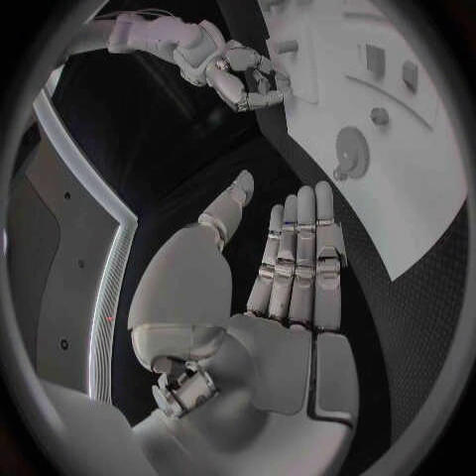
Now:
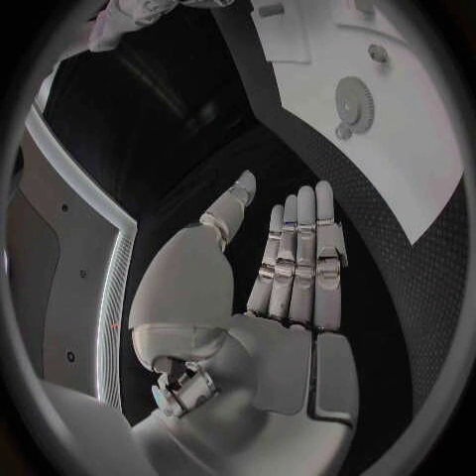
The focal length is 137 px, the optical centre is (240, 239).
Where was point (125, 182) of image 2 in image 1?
[129, 178]
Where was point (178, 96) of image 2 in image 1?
[186, 100]
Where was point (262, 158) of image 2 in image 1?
[265, 169]
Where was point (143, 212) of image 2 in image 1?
[144, 209]
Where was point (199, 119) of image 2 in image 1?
[207, 123]
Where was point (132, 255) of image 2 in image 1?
[131, 250]
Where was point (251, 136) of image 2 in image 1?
[255, 146]
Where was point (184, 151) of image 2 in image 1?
[189, 154]
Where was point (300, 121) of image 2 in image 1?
[303, 150]
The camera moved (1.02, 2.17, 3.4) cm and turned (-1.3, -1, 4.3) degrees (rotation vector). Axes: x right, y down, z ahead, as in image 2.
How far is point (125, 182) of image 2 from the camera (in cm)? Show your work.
Match in image 1: (129, 178)
Lens distortion: too large to triangulate
Estimated depth ≈ 117.2 cm
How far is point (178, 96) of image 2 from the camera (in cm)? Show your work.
Match in image 1: (186, 100)
Lens distortion: too large to triangulate
Estimated depth ≈ 79.6 cm
